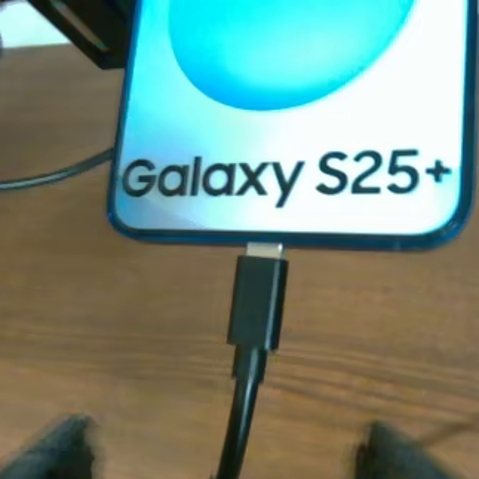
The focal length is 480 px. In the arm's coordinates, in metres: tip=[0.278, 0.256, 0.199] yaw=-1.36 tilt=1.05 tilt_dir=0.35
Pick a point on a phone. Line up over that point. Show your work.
Phone: pixel (297, 128)
Going straight down, the gripper lands: below the picture
Error right in the picture: about 0.021 m
Error up in the picture: about 0.053 m
Picture right, in the arm's axes = (cos(yaw), sin(yaw)) = (cos(-1.36), sin(-1.36)) = (0.209, -0.978)
Picture up, in the arm's axes = (-sin(yaw), cos(yaw)) = (0.978, 0.209)
Move = error right * picture right + error up * picture up = 0.021 * (0.209, -0.978) + 0.053 * (0.978, 0.209) = (0.056, -0.009) m
Goal = tip + move = (0.278, 0.256) + (0.056, -0.009) = (0.334, 0.247) m
Distance to move = sqrt(0.056^2 + (-0.009)^2) = 0.057 m
Lined up to begin with (within 0.02 m)? 0.057 >= 0.02, so no
